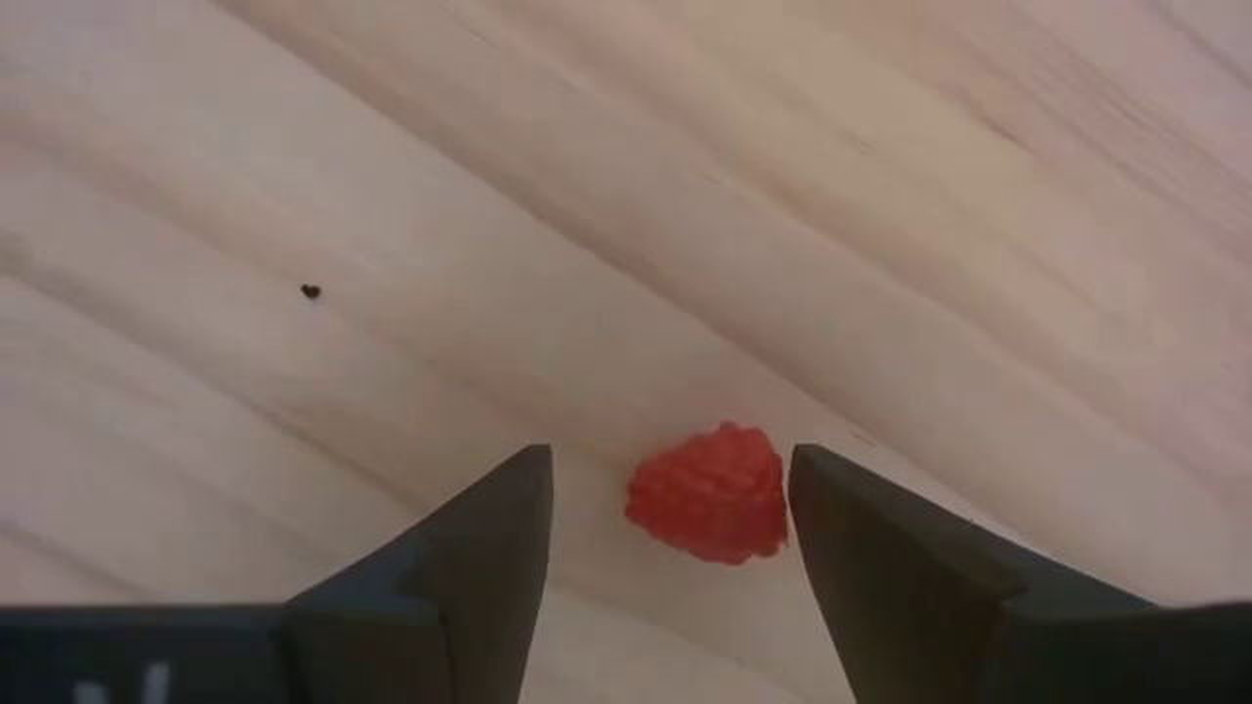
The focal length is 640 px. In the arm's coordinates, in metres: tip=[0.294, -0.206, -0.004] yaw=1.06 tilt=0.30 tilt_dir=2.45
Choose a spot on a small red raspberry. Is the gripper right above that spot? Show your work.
Small red raspberry: pixel (713, 495)
Spot straight below the gripper: (681, 464)
Error right in the image: about 0.005 m
Error up in the image: about -0.005 m
Image right, in the arm's axes = (cos(yaw), sin(yaw)) = (cos(1.06), sin(1.06)) = (0.489, 0.872)
Image up, in the arm's axes = (-sin(yaw), cos(yaw)) = (-0.872, 0.489)
Move = error right * image right + error up * image up = 0.005 * (0.489, 0.872) + (-0.005) * (-0.872, 0.489) = (0.007, 0.002) m
New position = tip + move = (0.294, -0.206) + (0.007, 0.002) = (0.301, -0.204) m
Distance to move = sqrt(0.007^2 + 0.002^2) = 0.007 m
Lined up (within 0.02 m)? 0.007 < 0.02, so yes
